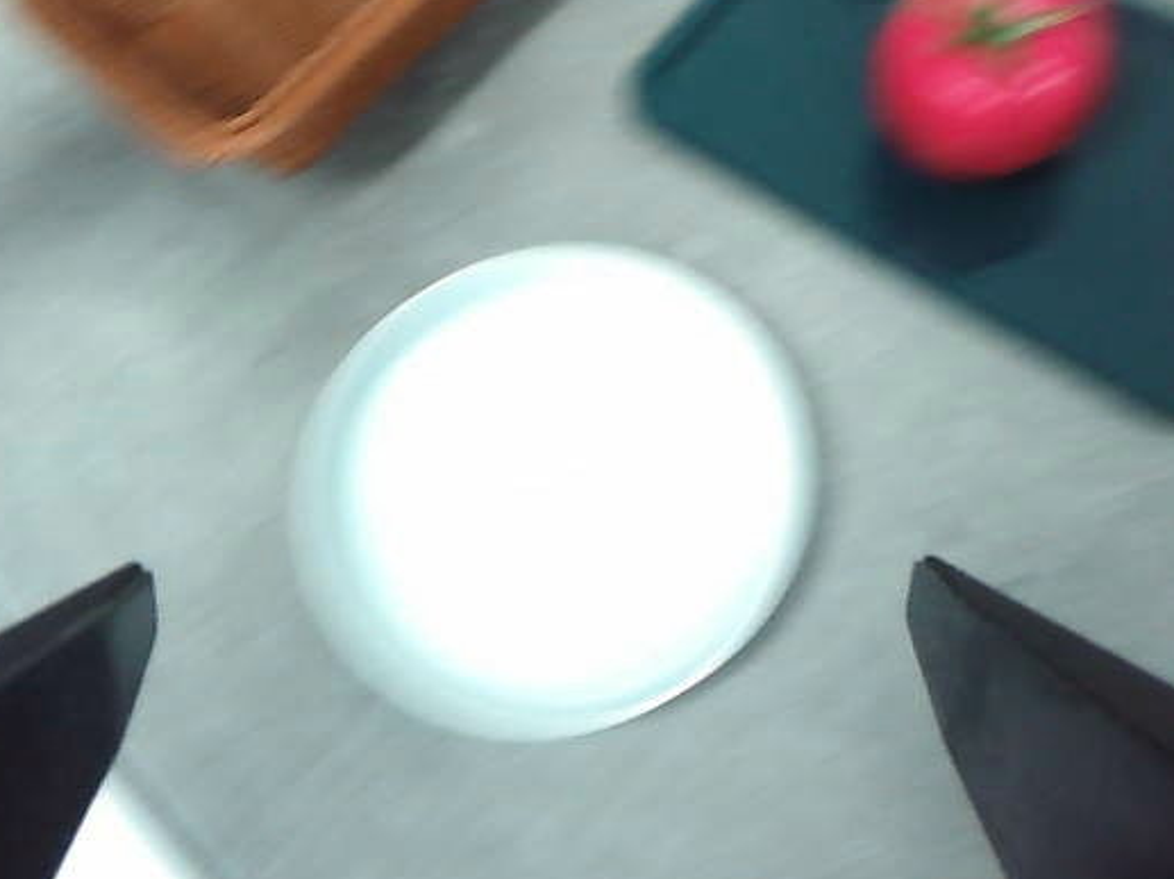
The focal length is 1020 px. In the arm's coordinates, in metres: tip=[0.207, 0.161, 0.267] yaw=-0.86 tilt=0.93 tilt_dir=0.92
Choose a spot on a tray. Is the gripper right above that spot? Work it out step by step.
Tray: pixel (1100, 253)
Where the gripper would land: (727, 815)
Error right in the picture ≈ 0.153 m
Error up in the picture ≈ 0.187 m
Picture right, in the arm's axes = (cos(yaw), sin(yaw)) = (cos(-0.86), sin(-0.86)) = (0.652, -0.758)
Picture up, in the arm's axes = (-sin(yaw), cos(yaw)) = (0.758, 0.652)
Move = error right · picture right + error up · picture up = 0.153 · (0.652, -0.758) + 0.187 · (0.758, 0.652) = (0.242, 0.006) m
New position = tip + move = (0.207, 0.161) + (0.242, 0.006) = (0.449, 0.167) m
Length of the move = √(0.242² + 0.006²) = 0.242 m
Lined up (within 0.02 m)? 0.242 ≥ 0.02, so no
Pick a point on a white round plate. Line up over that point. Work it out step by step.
White round plate: pixel (555, 484)
Where the gripper would land: (727, 815)
Error right in the picture ≈ -0.052 m
Error up in the picture ≈ 0.112 m
Picture right, in the arm's axes = (cos(yaw), sin(yaw)) = (cos(-0.86), sin(-0.86)) = (0.652, -0.758)
Picture up, in the arm's axes = (-sin(yaw), cos(yaw)) = (0.758, 0.652)
Move = error right · picture right + error up · picture up = -0.052 · (0.652, -0.758) + 0.112 · (0.758, 0.652) = (0.051, 0.112) m
New position = tip + move = (0.207, 0.161) + (0.051, 0.112) = (0.258, 0.273) m
Length of the move = √(0.051² + 0.112²) = 0.123 m
Lined up to begin with (within 0.02 m)? 0.123 ≥ 0.02, so no
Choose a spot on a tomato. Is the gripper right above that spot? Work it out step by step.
Tomato: pixel (995, 55)
Where the gripper would land: (727, 815)
Error right in the picture ≈ 0.118 m
Error up in the picture ≈ 0.230 m
Picture right, in the arm's axes = (cos(yaw), sin(yaw)) = (cos(-0.86), sin(-0.86)) = (0.652, -0.758)
Picture up, in the arm's axes = (-sin(yaw), cos(yaw)) = (0.758, 0.652)
Move = error right · picture right + error up · picture up = 0.118 · (0.652, -0.758) + 0.230 · (0.758, 0.652) = (0.251, 0.061) m
New position = tip + move = (0.207, 0.161) + (0.251, 0.061) = (0.458, 0.222) m
Length of the move = √(0.251² + 0.061²) = 0.258 m
Lined up (within 0.02 m)? 0.258 ≥ 0.02, so no
